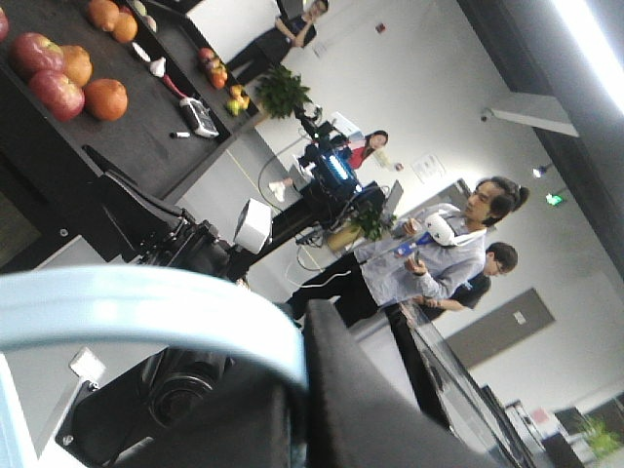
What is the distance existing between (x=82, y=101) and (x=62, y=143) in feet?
0.47

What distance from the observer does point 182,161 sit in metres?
1.52

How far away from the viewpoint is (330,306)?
11.0 cm

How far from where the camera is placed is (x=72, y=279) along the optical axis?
79 millimetres

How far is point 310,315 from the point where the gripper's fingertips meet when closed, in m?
0.02

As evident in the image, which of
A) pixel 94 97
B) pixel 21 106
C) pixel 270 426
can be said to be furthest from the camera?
pixel 94 97

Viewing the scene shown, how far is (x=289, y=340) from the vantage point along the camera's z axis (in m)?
0.10

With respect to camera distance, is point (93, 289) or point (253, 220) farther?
point (253, 220)

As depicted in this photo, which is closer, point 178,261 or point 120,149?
point 178,261

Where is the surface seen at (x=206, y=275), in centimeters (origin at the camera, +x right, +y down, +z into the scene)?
(-8.7, 5.6, 44.9)

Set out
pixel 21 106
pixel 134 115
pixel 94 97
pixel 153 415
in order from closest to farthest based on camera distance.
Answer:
pixel 153 415 → pixel 21 106 → pixel 94 97 → pixel 134 115

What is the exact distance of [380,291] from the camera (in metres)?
2.40

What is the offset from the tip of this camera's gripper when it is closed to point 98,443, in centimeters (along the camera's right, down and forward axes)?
(-26.0, 26.5, 51.0)

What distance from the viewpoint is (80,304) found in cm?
7.7

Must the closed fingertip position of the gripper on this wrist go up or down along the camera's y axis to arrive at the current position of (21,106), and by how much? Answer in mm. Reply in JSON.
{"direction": "up", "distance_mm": 221}

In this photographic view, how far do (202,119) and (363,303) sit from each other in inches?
47.24

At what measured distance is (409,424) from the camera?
68 millimetres

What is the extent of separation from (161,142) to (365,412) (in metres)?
1.48

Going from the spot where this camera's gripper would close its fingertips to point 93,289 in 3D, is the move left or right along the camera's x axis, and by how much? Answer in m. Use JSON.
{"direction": "left", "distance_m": 0.034}

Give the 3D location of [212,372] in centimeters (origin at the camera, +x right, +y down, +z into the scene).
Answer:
(-8.8, 15.9, 48.7)

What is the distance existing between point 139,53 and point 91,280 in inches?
74.49

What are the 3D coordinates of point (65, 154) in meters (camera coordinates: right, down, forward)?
(-0.426, -0.110, 0.885)

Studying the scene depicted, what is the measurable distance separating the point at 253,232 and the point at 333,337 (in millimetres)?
343

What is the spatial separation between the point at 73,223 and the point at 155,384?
0.60 m

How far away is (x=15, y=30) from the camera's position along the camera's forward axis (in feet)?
3.68

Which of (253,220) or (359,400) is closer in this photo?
(359,400)

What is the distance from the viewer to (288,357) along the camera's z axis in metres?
0.09
